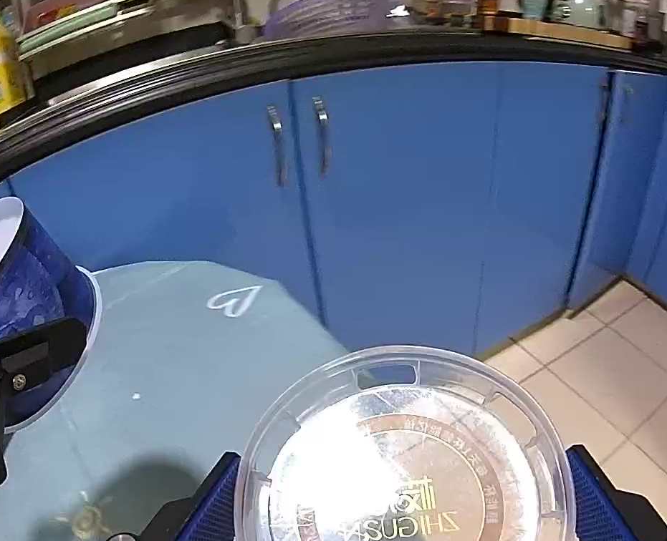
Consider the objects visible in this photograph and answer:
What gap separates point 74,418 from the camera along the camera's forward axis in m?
0.29

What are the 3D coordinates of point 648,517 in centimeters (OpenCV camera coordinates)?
(6.3, 4.9, 6.2)

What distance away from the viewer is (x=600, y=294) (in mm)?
1238

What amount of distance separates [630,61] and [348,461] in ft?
3.59

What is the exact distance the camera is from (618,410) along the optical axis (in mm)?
873

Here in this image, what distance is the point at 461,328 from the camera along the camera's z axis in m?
0.96

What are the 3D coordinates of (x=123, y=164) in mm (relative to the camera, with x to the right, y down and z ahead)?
(-255, -133, 479)

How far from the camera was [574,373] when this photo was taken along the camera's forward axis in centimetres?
99.6

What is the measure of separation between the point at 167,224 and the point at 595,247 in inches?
42.21

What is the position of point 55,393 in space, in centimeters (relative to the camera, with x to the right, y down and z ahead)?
(-10.6, 4.1, 13.7)

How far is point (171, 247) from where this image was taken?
0.56 m

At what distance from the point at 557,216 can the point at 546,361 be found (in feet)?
1.28

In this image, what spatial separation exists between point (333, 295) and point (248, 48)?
1.362ft

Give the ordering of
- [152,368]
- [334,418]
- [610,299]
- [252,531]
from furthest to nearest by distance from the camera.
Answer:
[610,299]
[152,368]
[334,418]
[252,531]

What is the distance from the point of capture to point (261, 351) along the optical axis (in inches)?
13.05

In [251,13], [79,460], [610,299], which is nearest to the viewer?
[79,460]

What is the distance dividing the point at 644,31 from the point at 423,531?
5.476 feet

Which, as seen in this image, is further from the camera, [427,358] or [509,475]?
[427,358]

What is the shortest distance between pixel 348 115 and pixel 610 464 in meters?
0.88

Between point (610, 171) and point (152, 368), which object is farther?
point (610, 171)

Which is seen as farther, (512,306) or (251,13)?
(512,306)

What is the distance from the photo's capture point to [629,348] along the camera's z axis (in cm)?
103.4

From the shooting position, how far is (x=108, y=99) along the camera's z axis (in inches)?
17.43
